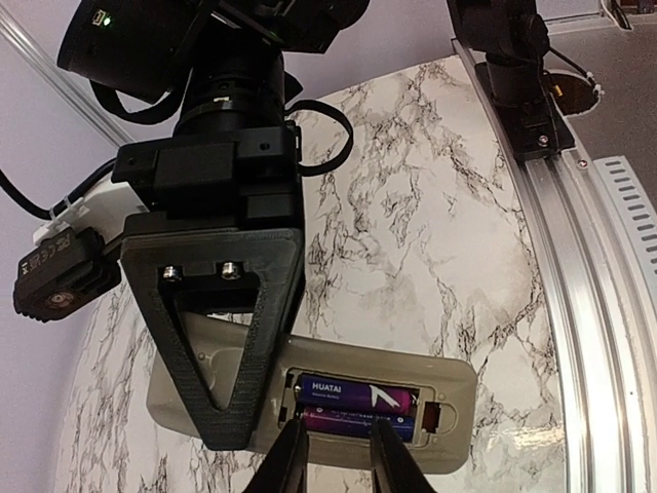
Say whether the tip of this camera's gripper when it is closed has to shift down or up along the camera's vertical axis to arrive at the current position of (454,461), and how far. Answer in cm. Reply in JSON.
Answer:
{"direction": "down", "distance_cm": 2.7}

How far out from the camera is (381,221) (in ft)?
1.149

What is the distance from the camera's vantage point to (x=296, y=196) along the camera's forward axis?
11.4 cm

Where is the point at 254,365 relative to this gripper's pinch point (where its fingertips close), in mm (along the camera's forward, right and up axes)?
(17, -28, 16)

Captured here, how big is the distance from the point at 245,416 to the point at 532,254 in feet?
0.829

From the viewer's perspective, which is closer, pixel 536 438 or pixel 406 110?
pixel 536 438

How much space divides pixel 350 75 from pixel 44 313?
1.804 feet

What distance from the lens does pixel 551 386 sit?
20.1 centimetres

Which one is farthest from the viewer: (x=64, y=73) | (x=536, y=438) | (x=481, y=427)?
(x=64, y=73)

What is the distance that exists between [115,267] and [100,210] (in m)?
0.029

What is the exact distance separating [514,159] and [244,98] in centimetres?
28.4

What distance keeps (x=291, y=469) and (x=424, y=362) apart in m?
0.075

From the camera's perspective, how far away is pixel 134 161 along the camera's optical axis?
3.93 inches

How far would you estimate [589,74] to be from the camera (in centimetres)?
30.9

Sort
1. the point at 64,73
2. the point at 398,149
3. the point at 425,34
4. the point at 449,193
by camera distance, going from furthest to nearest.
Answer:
the point at 64,73
the point at 425,34
the point at 398,149
the point at 449,193

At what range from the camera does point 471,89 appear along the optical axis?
1.302ft

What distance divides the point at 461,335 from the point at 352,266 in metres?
0.127

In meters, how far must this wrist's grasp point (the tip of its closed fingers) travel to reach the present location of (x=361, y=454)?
0.031

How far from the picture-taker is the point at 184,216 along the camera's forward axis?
0.366 feet

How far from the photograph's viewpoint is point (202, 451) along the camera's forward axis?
297 mm

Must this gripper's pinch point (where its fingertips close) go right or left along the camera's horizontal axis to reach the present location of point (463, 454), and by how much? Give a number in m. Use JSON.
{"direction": "right", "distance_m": 0.049}

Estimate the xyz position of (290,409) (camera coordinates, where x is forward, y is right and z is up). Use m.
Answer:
(0.116, -0.016, -0.056)

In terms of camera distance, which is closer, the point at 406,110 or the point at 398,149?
the point at 398,149

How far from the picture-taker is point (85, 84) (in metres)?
0.565

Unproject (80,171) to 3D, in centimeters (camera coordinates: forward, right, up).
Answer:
(59.3, -54.6, 17.8)

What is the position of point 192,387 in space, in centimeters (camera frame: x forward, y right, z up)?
(10.6, -4.9, -4.6)

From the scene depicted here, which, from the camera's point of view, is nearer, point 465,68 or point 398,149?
point 398,149
